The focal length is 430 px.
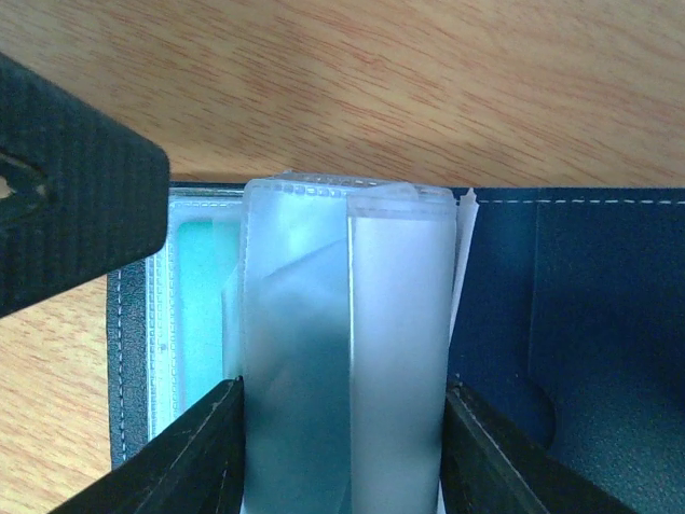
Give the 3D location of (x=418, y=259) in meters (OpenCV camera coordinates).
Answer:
(0.013, 0.000, 0.072)

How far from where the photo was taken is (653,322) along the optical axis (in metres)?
0.090

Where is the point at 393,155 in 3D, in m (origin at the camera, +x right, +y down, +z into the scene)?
(0.012, -0.024, 0.101)

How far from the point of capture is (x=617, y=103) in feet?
0.315

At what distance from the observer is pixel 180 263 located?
0.102 meters

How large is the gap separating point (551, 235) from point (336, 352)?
0.172ft

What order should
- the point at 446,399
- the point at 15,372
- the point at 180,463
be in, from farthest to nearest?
the point at 15,372 > the point at 446,399 > the point at 180,463

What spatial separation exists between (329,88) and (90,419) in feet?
0.352

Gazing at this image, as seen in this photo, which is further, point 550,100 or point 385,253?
point 550,100

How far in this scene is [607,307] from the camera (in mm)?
91

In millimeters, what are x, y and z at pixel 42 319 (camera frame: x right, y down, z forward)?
(-80, 17, 112)

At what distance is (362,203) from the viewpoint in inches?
2.94

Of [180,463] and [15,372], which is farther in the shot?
[15,372]

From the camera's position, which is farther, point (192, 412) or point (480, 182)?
point (480, 182)

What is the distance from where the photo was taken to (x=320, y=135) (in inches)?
4.00

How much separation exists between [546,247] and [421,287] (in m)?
0.036

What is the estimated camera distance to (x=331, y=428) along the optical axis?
0.084 meters

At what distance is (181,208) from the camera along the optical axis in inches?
3.96

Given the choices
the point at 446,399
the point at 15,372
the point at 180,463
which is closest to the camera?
the point at 180,463

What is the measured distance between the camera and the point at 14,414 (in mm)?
115

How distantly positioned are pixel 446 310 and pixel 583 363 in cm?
4.1

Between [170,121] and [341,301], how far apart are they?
64 millimetres

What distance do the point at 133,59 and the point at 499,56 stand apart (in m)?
0.088
